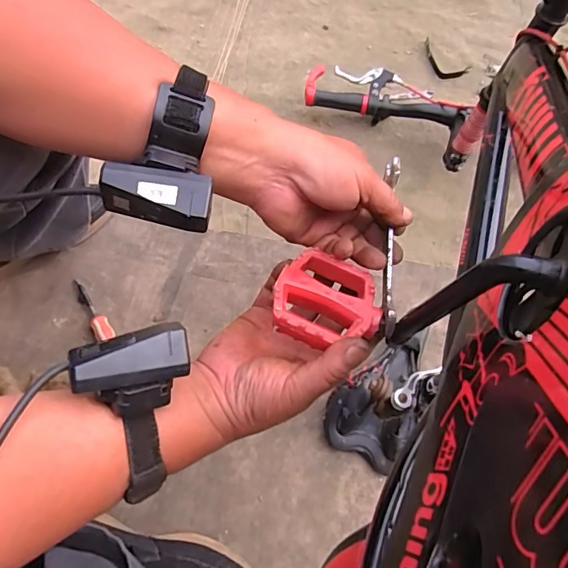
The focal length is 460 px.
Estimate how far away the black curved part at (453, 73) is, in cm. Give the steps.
Endpoints: (423, 42), (468, 72)
Actual span: about 10.9 cm
Apparent span = sqrt((468 - 423)^2 + (72 - 42)^2) = 54 px
Distance from the camera = focal length * actual span / apparent span = 460 * 10.9 / 54 = 92.9 cm
